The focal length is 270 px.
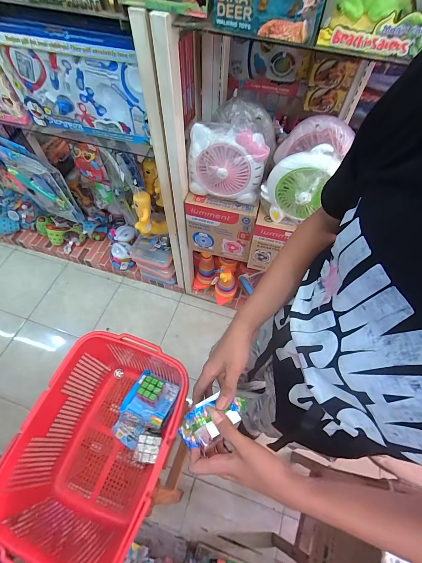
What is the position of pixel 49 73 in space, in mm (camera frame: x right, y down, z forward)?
(-489, -628, 829)

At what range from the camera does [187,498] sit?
3.757 ft

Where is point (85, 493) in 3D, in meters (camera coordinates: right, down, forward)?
(-0.305, 0.513, 0.663)

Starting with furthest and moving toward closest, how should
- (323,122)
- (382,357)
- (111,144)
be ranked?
(111,144) > (323,122) > (382,357)

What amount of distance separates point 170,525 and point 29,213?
5.817ft

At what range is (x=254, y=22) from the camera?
0.558 m

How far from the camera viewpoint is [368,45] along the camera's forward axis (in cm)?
53.7

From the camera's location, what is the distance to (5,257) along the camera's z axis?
175.8 centimetres

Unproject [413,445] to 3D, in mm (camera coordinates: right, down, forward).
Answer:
(201, 163, 273)

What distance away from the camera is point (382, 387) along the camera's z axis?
0.280 m

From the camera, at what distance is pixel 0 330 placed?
4.969ft

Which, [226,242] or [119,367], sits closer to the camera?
[119,367]

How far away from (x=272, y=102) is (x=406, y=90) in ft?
3.137

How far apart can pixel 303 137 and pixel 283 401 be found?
0.802 metres

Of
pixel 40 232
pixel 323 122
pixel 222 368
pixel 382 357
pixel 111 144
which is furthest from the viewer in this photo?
pixel 40 232

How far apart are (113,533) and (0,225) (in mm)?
1814

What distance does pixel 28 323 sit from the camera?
5.048 feet

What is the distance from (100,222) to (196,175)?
41.57 inches

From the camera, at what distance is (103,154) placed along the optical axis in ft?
3.468

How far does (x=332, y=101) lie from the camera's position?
0.975 metres

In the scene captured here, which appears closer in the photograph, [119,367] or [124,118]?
[119,367]

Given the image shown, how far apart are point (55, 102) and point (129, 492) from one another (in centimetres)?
116.5

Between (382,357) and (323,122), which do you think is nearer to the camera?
(382,357)
